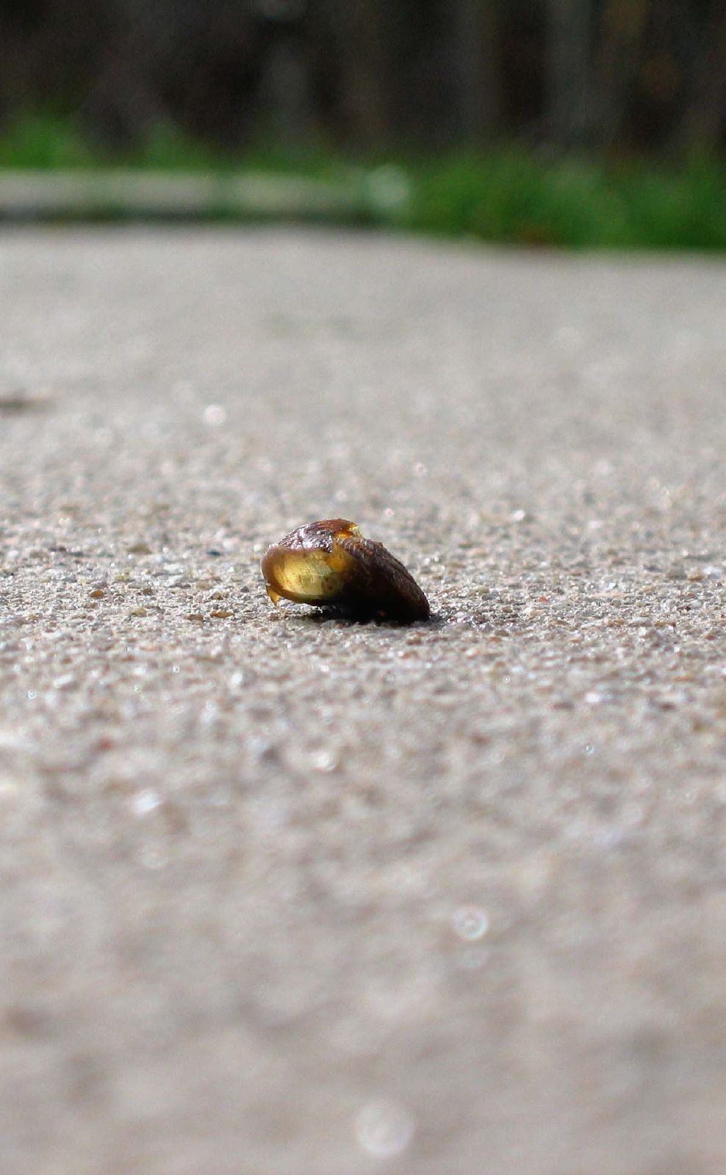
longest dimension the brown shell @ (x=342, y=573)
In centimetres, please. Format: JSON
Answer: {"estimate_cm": 2.6}
